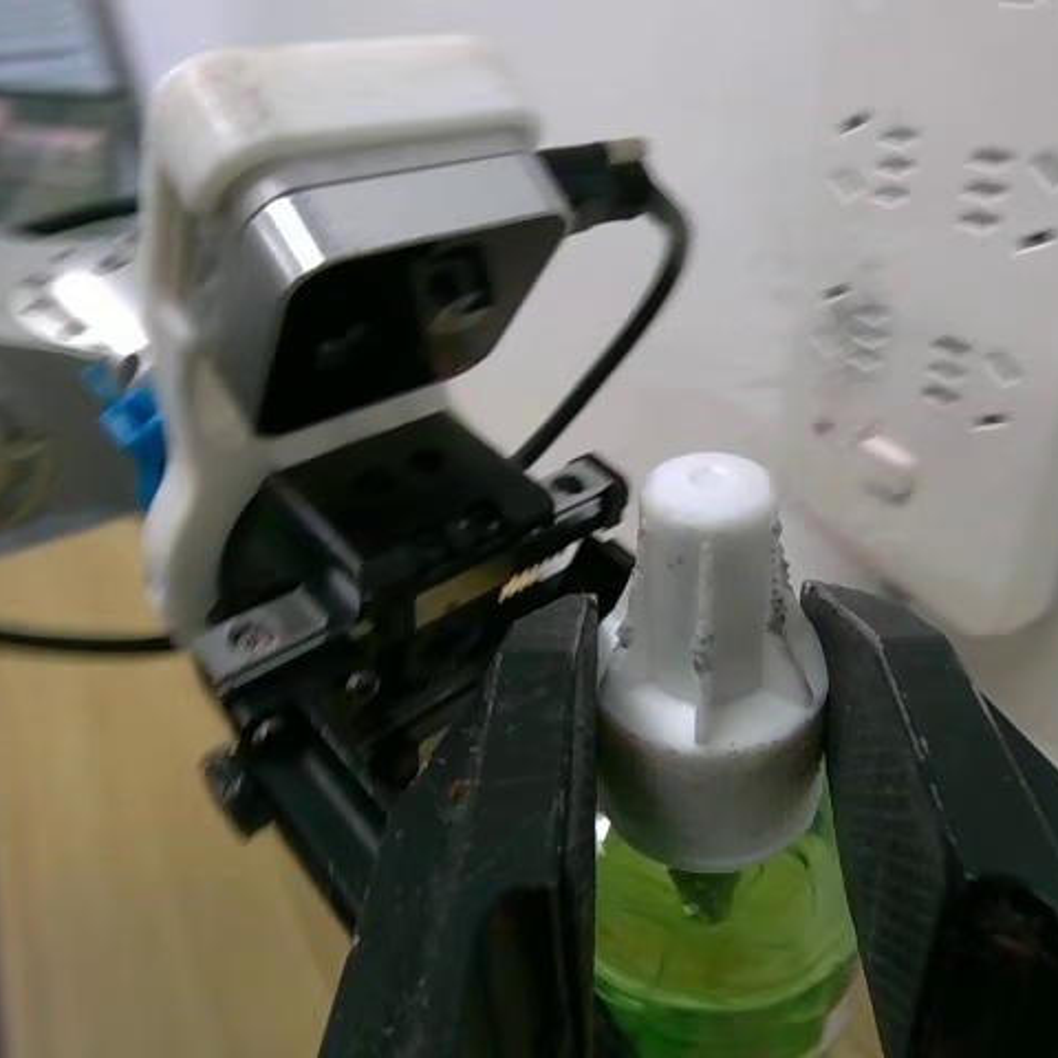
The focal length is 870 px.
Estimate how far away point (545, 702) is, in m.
0.075
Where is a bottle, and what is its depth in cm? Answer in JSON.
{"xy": [708, 792], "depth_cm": 8.7}
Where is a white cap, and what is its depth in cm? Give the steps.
Pixel: (713, 682)
Opposite edges: (708, 871), (717, 455)
Span in pixels = sqrt((717 - 708)^2 + (871 - 455)^2) = 416 px
Actual span: about 4.4 cm
Depth = focal length * actual span / span in pixels = 870 * 4.4 / 416 = 9.2 cm
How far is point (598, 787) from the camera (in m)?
0.096
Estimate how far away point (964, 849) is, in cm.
6.1
